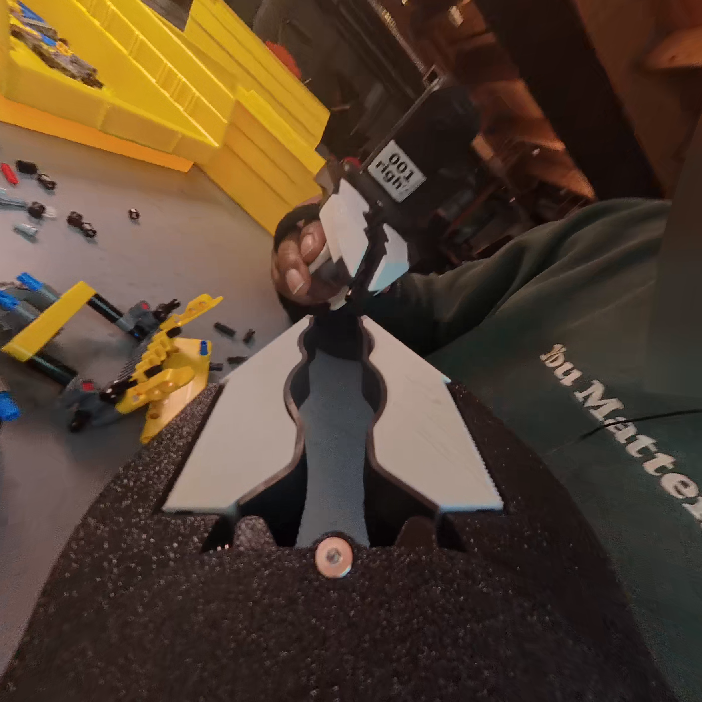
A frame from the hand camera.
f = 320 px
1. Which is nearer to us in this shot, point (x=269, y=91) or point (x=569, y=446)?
Point (x=569, y=446)
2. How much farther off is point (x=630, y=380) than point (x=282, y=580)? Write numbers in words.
Seventeen centimetres
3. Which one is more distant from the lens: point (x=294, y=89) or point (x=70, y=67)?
Point (x=294, y=89)
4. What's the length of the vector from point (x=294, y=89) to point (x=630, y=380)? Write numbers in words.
Seventy-three centimetres
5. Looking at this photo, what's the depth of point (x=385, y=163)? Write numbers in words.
Twenty-six centimetres
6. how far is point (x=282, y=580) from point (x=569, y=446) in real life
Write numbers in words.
Twenty-four centimetres
